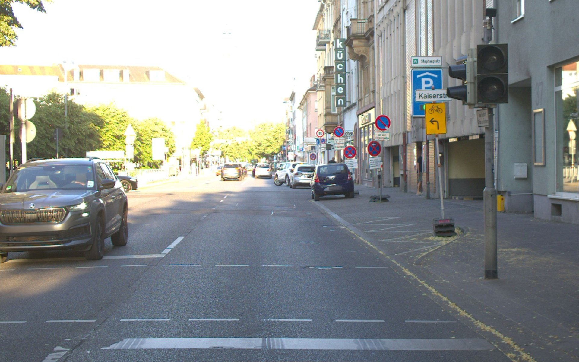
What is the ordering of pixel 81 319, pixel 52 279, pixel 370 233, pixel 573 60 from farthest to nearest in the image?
pixel 370 233, pixel 573 60, pixel 52 279, pixel 81 319

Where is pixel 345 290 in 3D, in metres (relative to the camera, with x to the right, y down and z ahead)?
(0.71, 1.37, 12.63)

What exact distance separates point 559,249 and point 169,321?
815 cm

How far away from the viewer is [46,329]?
31.5ft

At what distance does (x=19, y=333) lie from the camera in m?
9.51

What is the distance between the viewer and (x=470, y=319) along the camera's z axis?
10500 mm

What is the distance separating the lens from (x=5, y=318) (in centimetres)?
1046

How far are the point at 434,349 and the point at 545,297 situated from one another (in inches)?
123

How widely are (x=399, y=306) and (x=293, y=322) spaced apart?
1741 mm

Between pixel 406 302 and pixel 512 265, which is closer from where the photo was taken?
pixel 406 302

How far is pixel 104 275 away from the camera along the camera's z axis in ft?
46.4

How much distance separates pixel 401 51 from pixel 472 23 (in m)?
17.3

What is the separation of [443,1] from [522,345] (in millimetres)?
30066

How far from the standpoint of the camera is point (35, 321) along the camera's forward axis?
10.2m

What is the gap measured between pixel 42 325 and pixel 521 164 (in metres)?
18.5

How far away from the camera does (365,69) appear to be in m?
68.5

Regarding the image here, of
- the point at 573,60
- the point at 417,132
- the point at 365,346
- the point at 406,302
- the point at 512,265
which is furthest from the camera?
the point at 417,132

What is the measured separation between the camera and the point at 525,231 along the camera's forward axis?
19582mm

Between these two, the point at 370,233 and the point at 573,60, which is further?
the point at 370,233

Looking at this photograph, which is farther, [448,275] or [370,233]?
[370,233]

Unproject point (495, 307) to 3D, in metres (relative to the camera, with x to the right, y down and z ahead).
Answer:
(2.20, 1.37, 10.96)

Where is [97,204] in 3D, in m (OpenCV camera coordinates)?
(-3.07, 0.44, 16.70)

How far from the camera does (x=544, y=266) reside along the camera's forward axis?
1415 centimetres
